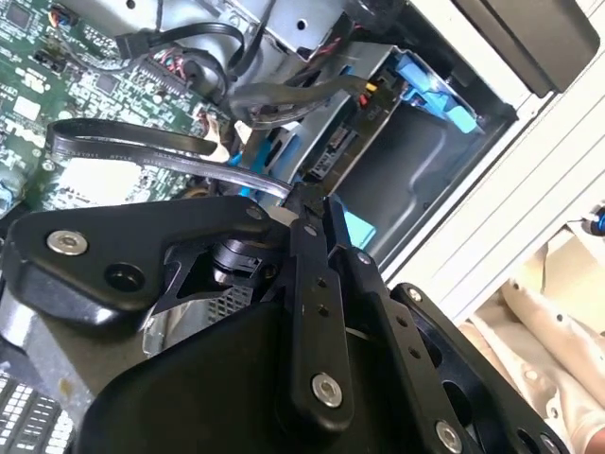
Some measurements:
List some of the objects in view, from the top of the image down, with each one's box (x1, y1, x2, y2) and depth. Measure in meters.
- green circuit board: [0, 0, 214, 217], 0.255 m
- black cable connector: [114, 31, 156, 60], 0.232 m
- blue plastic latch: [396, 54, 477, 133], 0.193 m
- blue plastic latch: [344, 211, 376, 249], 0.199 m

